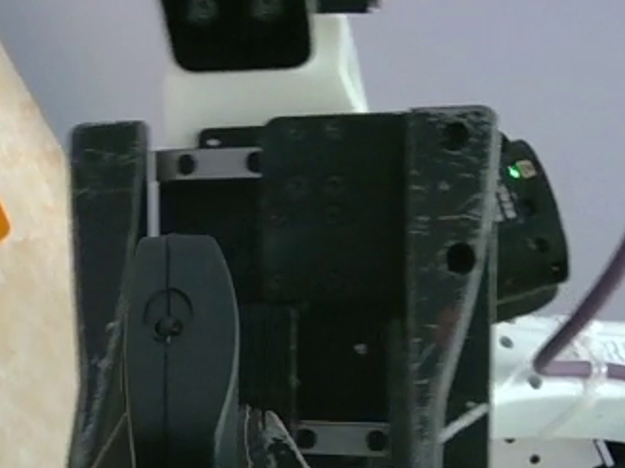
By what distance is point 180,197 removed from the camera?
240 mm

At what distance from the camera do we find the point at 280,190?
0.754 ft

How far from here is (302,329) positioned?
23.5 centimetres

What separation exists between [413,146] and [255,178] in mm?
48

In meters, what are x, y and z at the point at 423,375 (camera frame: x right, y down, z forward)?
(0.025, 0.032, 0.190)

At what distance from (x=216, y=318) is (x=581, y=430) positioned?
37.3 centimetres

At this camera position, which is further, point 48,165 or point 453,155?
point 48,165

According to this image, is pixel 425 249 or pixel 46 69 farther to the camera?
pixel 46 69

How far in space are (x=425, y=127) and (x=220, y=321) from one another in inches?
4.87

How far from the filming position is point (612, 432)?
1.445 ft

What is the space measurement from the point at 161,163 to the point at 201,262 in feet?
0.457

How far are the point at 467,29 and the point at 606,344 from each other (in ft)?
1.403

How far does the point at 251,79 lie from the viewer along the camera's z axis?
24.9 centimetres

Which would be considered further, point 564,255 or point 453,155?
point 564,255

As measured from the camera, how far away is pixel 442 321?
19.6 centimetres

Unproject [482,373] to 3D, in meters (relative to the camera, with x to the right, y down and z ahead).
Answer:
(0.043, 0.036, 0.217)

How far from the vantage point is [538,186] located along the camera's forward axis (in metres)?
0.299

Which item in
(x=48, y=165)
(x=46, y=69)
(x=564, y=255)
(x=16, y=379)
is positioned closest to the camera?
(x=564, y=255)

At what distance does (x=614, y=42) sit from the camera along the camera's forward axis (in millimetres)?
768

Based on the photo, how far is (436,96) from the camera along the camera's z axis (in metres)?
0.798

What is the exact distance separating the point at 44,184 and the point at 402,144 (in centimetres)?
58.8

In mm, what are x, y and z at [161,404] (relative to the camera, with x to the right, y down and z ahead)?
(-19, 21, 100)

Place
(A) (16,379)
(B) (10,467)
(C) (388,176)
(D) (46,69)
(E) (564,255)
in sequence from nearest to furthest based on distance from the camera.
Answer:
(C) (388,176), (E) (564,255), (B) (10,467), (A) (16,379), (D) (46,69)
